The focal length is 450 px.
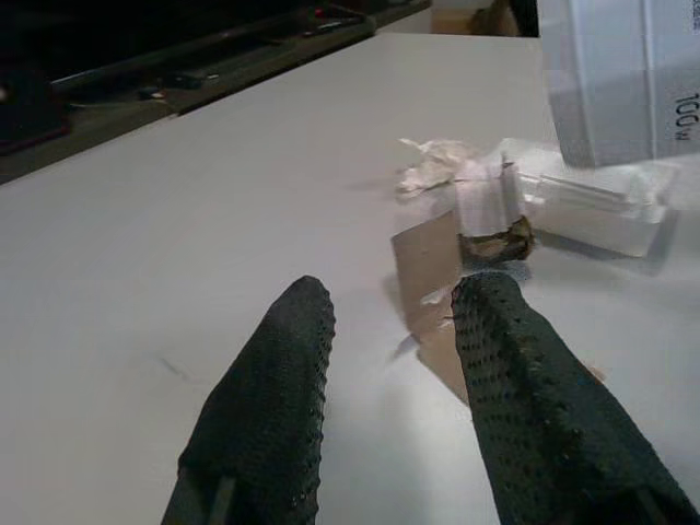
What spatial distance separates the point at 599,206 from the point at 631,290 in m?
0.067

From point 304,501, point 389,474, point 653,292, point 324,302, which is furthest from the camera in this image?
point 653,292

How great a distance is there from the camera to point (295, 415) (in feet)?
0.203

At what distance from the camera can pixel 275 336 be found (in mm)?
74

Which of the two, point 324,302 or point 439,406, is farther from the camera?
point 439,406

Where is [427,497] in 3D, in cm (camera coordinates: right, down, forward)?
(3.2, 10.1, 19.2)

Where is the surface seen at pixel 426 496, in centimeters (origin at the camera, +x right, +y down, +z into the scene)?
(3.2, 10.1, 19.2)

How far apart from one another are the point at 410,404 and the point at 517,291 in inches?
6.35

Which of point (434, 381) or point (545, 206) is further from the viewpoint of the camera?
point (545, 206)

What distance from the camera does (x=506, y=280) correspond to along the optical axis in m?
0.091

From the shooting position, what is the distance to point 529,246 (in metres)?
0.298

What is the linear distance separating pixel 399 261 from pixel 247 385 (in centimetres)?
20.0

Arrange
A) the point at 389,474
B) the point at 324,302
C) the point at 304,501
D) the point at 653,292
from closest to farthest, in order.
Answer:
the point at 304,501
the point at 324,302
the point at 389,474
the point at 653,292

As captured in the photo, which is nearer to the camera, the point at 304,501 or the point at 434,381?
the point at 304,501

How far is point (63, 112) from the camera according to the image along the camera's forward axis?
2.878 ft

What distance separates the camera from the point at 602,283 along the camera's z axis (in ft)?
0.945

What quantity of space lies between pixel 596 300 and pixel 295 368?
0.265m

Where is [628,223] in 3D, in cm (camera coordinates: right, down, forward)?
(18.7, -2.6, 30.0)

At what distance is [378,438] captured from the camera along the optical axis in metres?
0.219

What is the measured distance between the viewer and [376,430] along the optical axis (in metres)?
0.223

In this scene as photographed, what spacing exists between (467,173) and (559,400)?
302 mm

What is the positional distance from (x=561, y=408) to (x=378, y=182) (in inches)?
14.93

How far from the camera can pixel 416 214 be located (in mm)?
377
